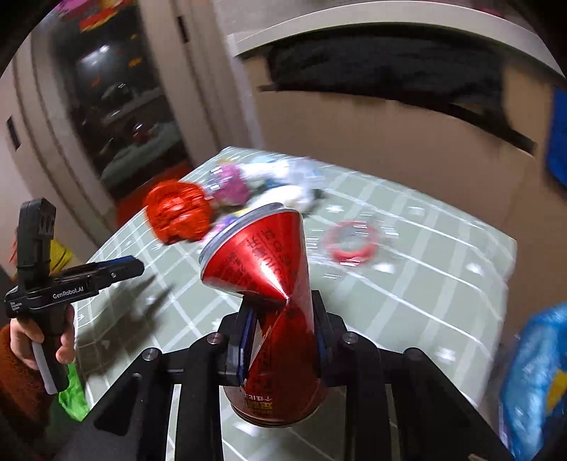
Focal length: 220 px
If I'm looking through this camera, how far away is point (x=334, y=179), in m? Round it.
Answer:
0.31 meters
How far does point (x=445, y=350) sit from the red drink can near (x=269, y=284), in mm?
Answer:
173 millimeters
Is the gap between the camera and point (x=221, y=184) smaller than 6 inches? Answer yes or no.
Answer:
no
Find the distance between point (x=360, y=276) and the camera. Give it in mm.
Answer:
204 millimeters
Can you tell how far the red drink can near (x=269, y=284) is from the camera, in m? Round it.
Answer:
0.07 meters
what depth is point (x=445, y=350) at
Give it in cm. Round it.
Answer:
13 centimeters
